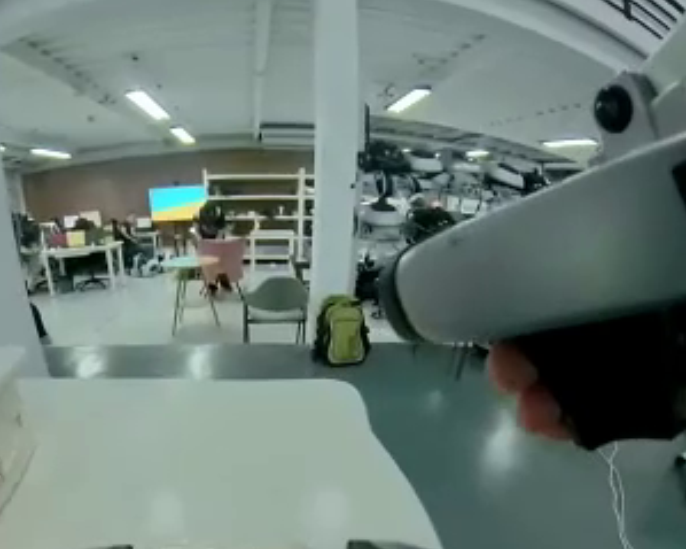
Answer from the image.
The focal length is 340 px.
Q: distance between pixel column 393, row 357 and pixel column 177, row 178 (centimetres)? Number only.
371.3

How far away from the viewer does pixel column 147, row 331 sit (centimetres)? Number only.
281.7

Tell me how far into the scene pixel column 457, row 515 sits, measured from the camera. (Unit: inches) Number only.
45.6

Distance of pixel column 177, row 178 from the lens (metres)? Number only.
4.427

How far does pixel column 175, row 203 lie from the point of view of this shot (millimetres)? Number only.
4245

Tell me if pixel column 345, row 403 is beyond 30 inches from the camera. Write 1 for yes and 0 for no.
0

